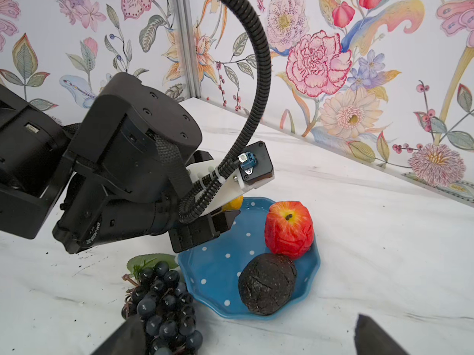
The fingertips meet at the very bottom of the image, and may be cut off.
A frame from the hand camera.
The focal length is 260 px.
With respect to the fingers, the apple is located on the right.
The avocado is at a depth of 27.8 centimeters.
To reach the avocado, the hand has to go right.
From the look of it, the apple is 32.6 centimeters from the camera.
